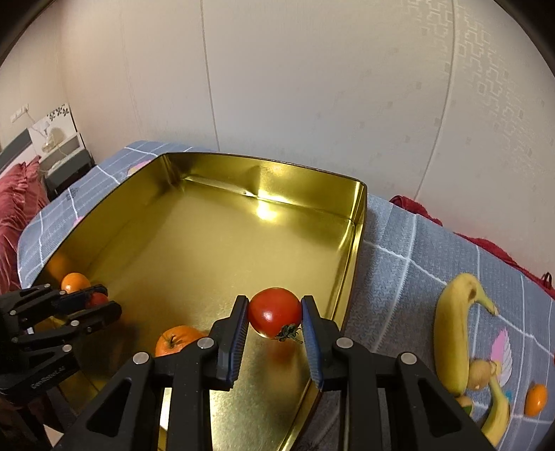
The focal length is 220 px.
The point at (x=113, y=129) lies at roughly 71.2 cm from the camera.
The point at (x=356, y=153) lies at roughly 28.2 cm from the camera.
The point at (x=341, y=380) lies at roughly 6.1 cm from the camera.
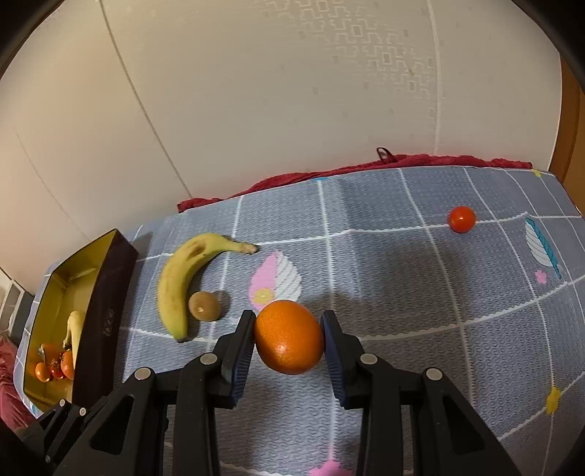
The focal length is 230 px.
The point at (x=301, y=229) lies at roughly 23.3 cm from the camera.
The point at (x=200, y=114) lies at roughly 23.6 cm from the camera.
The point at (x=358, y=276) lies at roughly 18.0 cm from the camera.
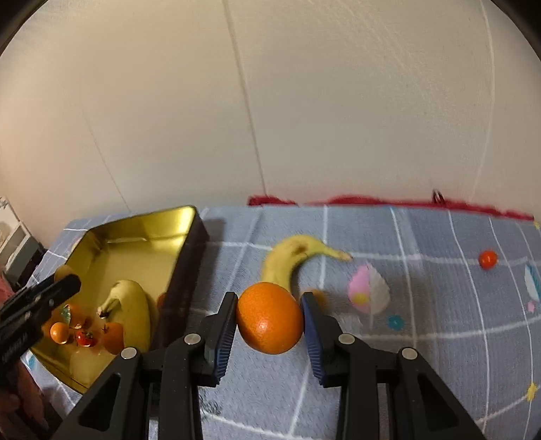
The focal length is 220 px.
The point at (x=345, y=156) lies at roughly 30.5 cm from the camera.
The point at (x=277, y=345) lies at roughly 9.0 cm from the camera.
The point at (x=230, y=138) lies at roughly 32.7 cm from the camera.
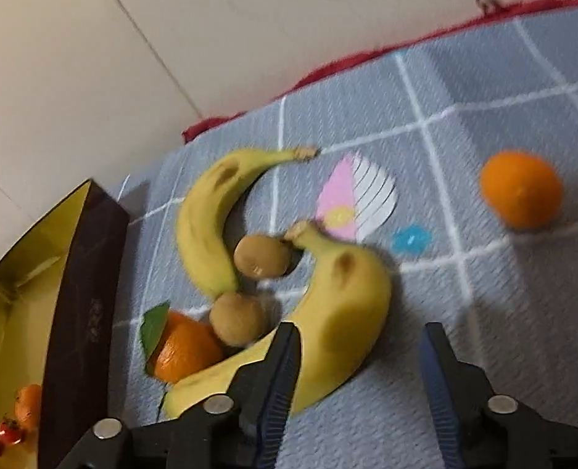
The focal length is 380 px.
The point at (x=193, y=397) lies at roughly 15.7 cm from the camera.
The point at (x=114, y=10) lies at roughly 28.7 cm from the camera.
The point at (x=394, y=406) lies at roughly 14.2 cm from the camera.
